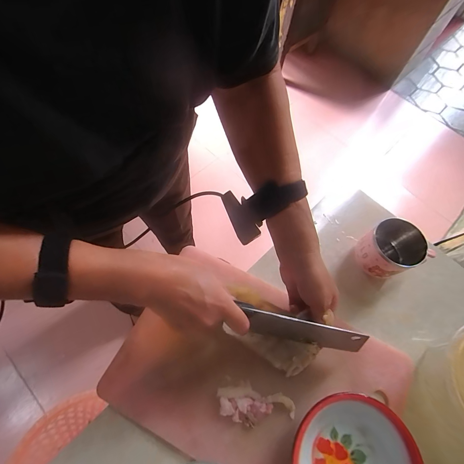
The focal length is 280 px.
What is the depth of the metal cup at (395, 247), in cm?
44.6
